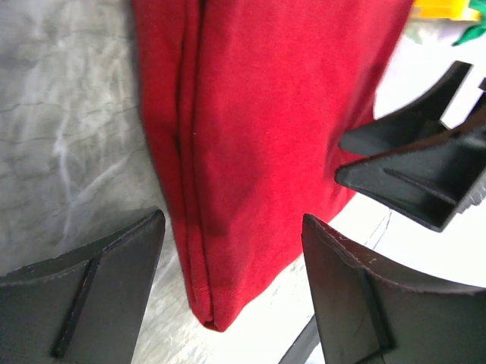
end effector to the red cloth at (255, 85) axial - 5 cm.
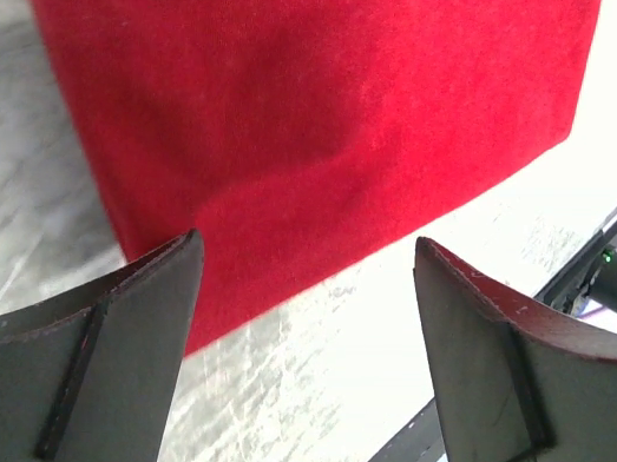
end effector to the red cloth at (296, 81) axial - 5 cm.
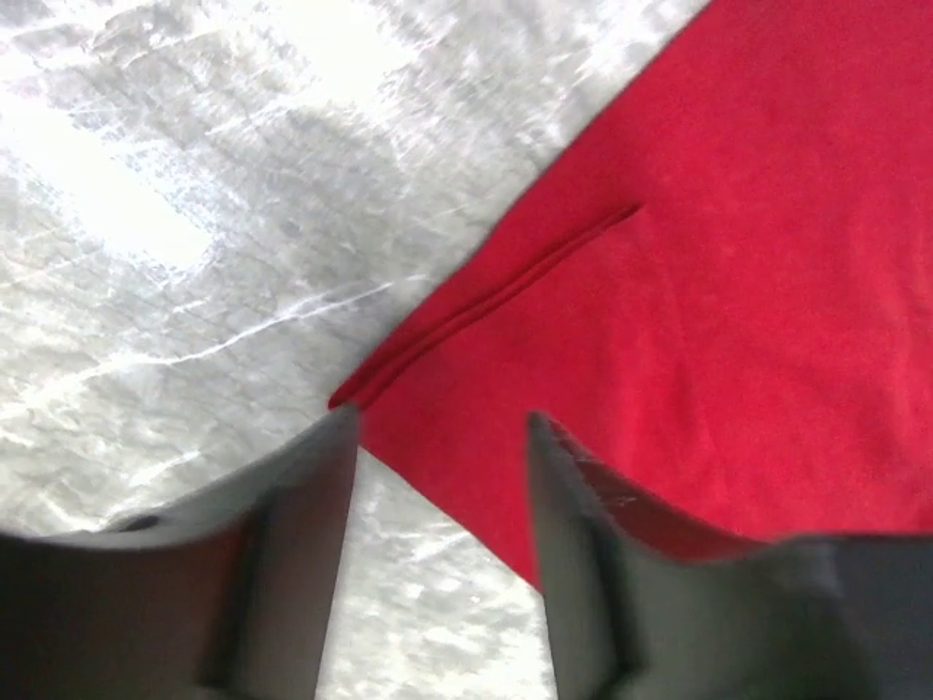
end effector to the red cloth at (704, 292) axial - 11 cm.
